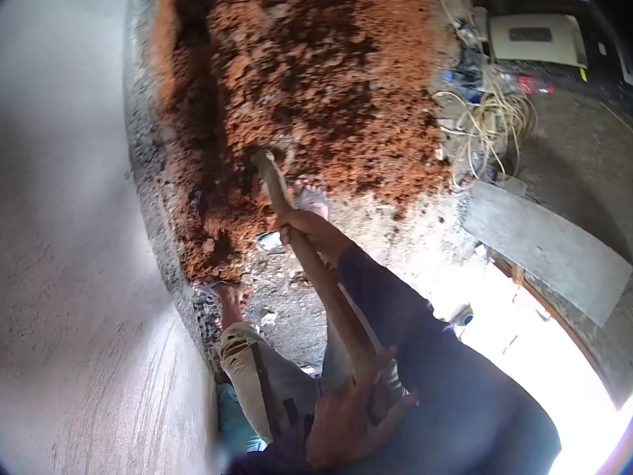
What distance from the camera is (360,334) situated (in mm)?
288

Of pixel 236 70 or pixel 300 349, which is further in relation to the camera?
pixel 300 349

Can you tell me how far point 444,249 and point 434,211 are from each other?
0.278 meters

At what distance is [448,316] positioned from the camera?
1.710 meters

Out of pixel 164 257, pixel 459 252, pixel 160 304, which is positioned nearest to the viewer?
pixel 160 304

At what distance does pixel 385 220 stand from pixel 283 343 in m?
0.924

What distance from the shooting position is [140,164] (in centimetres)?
68.4

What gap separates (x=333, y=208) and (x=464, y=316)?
1.545m

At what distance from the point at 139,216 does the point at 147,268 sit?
0.583 feet

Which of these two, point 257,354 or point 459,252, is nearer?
point 257,354

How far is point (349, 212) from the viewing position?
103.0 centimetres

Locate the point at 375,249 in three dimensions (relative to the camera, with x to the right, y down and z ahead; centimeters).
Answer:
(28.7, 5.6, 116.1)

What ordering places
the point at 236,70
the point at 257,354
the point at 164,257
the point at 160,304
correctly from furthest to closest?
the point at 164,257 → the point at 160,304 → the point at 236,70 → the point at 257,354

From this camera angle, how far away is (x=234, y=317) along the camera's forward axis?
87.5 centimetres

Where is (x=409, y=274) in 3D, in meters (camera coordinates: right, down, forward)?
(0.538, 0.213, 1.319)

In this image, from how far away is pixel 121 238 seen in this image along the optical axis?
1.713 ft

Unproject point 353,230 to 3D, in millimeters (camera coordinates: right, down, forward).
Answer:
(166, -29, 1075)

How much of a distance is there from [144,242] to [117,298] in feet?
0.792

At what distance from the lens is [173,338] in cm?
78.6

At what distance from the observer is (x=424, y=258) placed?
1.291 meters

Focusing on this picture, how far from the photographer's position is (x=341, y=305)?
12.68 inches

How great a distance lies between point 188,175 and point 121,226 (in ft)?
1.651
